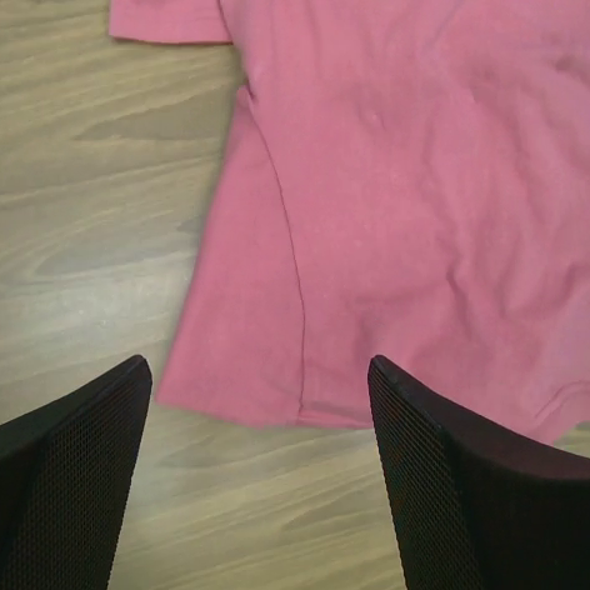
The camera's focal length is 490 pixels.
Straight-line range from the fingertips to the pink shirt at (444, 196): 24 centimeters.
